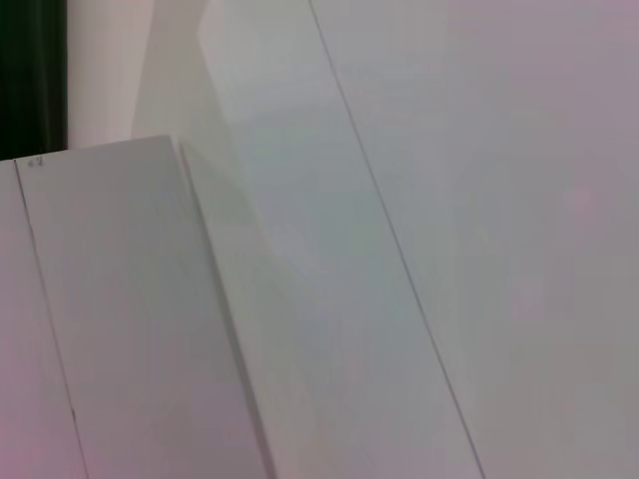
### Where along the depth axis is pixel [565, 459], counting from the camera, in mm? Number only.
547

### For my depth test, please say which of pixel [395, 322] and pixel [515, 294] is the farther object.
pixel [395, 322]

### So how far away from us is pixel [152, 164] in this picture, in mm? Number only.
1522

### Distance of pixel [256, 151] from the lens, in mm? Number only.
1007

